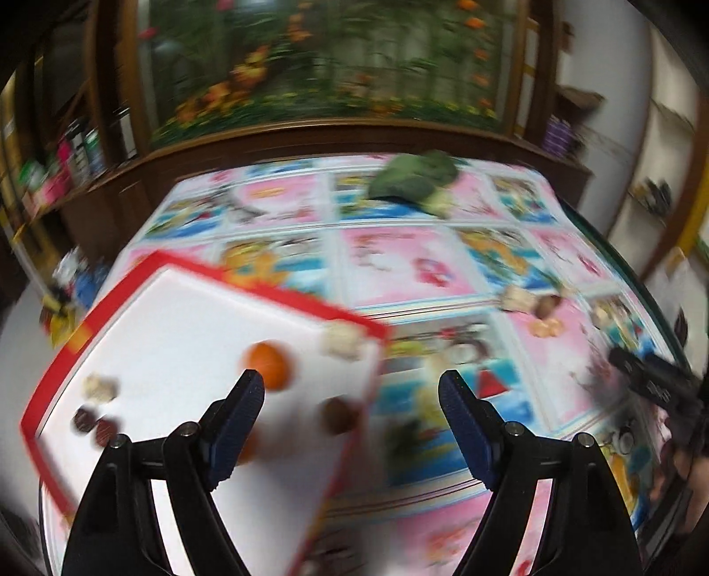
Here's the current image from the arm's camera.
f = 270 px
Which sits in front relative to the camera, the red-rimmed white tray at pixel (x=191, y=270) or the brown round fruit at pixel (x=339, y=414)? The brown round fruit.
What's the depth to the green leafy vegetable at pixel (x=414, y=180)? 318 mm.
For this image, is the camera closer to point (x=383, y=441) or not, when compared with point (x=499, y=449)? No.
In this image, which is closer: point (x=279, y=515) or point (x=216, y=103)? Point (x=279, y=515).
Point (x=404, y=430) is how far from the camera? 157 mm.
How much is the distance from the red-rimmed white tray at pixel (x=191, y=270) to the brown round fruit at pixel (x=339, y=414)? 194 mm.
